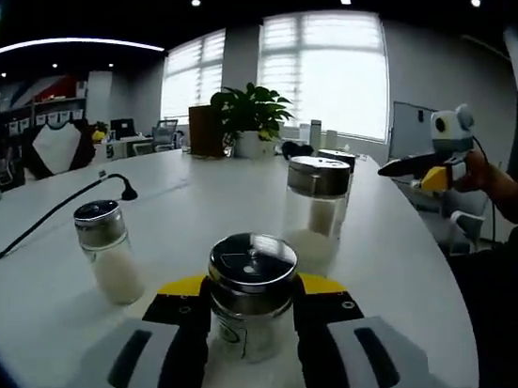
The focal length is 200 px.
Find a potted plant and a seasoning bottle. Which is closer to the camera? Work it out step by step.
Potted plant: pixel (250, 114), depth ≈ 83.7 cm
Seasoning bottle: pixel (252, 266), depth ≈ 8.1 cm
Compare the depths: 8.1 < 83.7
Closer: seasoning bottle
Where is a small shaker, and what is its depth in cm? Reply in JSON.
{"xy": [102, 231], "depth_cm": 10.8}
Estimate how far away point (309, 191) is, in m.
0.145
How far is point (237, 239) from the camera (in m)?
0.101
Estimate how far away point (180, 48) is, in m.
2.988
